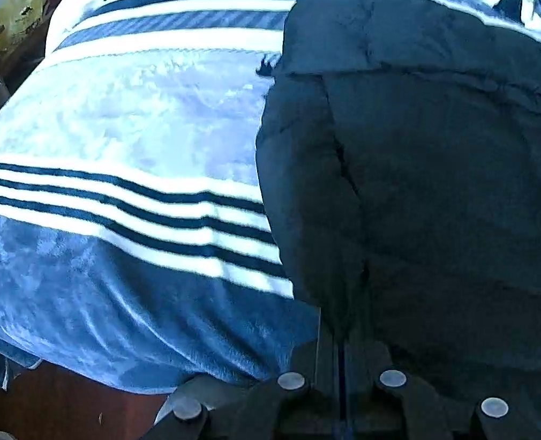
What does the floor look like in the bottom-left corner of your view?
The floor there is a dark reddish brown.
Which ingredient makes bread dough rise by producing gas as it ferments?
Yeast
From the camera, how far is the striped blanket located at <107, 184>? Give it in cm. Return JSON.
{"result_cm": 30.6}
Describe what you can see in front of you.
A large black cloth item, which looks like a garment, lies on blue fabric with white and dark stripes. Dark gripper parts with round, light-coloured fasteners show along the bottom edge. A bit of reddish-brown floor is visible at the lower left.
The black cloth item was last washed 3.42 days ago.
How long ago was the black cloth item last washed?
3.42 days ago
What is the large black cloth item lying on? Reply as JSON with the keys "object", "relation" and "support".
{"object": "black cloth item", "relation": "on", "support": "striped blue and white fabric"}
